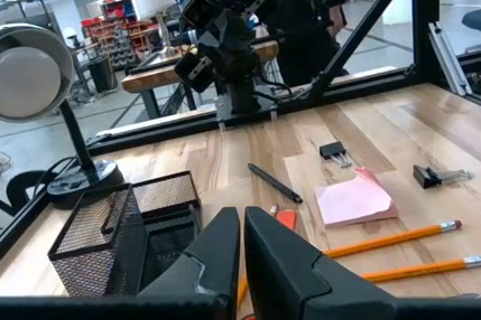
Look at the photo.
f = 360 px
Robot self-check: advance 10 cm in gripper direction; still short of the black pen @ x=283, y=188? Yes or no? yes
How should I move — left/right, up/down — so the gripper aims at the pencil @ x=474, y=261? A rough figure will do. right: 20 cm and down: 12 cm
Teleop check — nudging the hand 6 cm forward, would it still be short of the pencil @ x=474, y=261? Yes or no? yes
Where does the black pen @ x=283, y=188 sit laterally compared with the fingertips? A rough figure will do. right: 8 cm
